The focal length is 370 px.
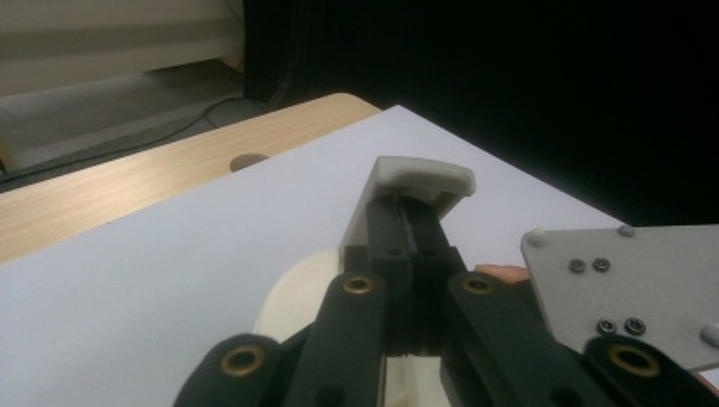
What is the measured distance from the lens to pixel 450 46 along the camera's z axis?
2.701ft

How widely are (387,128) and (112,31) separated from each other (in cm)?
125.2

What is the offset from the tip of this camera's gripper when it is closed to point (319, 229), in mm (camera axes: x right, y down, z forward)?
(-44, 15, 207)

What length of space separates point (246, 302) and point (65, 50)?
1376 millimetres

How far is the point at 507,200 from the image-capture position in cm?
41.0

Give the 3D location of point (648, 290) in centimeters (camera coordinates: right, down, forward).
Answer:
(8.2, 2.5, 10.4)

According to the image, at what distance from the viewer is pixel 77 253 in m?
0.26

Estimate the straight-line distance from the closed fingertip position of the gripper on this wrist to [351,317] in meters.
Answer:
0.05

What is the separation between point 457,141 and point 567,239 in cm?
38.9

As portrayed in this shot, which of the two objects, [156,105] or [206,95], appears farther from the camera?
[206,95]

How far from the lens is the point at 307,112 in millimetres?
518

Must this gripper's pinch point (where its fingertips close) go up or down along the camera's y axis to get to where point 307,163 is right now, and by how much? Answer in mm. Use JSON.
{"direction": "up", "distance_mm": 50}

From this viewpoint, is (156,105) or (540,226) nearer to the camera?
(540,226)

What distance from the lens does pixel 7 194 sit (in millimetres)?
314

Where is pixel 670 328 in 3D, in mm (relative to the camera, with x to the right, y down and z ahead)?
(74, 30, 87)

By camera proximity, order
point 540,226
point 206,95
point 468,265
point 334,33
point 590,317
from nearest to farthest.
point 590,317 < point 468,265 < point 540,226 < point 334,33 < point 206,95

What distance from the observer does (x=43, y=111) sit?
4.811 ft

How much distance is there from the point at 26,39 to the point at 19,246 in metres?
1.20

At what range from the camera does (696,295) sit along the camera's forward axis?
100mm

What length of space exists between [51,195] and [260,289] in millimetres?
218

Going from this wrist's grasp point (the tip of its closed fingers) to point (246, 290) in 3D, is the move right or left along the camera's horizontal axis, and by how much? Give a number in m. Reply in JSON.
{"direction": "left", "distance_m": 0.090}

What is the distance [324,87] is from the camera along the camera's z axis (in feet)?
4.13

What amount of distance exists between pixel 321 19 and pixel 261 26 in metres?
0.36

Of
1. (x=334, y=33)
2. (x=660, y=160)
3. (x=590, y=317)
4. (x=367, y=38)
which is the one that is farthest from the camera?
(x=334, y=33)

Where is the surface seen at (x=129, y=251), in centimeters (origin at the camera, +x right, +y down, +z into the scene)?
(-16.8, 3.5, 26.7)

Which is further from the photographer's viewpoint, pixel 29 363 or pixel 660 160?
pixel 660 160

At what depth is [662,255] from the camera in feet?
0.36
